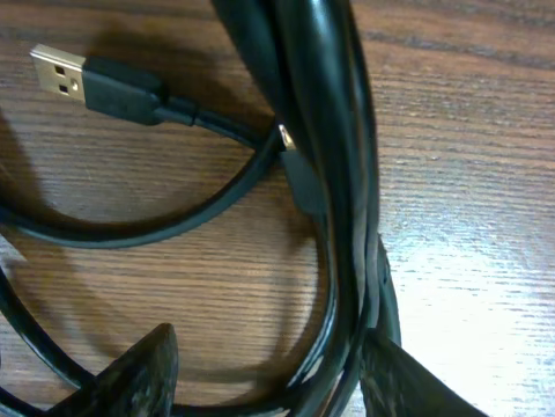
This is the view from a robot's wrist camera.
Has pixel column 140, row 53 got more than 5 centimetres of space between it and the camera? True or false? true
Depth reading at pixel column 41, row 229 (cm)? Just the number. 11.6
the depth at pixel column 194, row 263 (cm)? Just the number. 12.4
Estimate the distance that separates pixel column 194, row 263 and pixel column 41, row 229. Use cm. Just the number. 4.9
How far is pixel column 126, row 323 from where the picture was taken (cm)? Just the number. 13.0
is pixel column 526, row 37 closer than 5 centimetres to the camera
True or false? false
